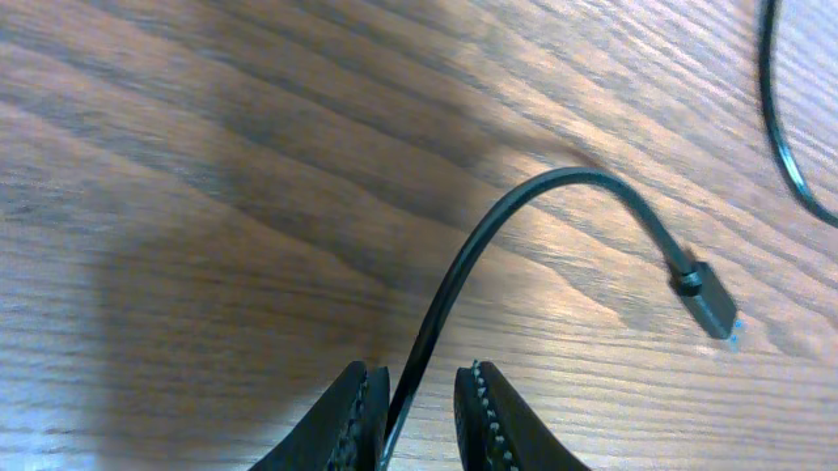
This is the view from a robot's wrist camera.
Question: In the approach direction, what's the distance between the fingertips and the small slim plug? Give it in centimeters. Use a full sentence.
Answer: The forward offset of the small slim plug from the gripper's fingertips along the gripper's axis is 5.4 centimeters.

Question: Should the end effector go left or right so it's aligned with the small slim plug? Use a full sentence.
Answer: For alignment with the small slim plug, the direction of travel is right.

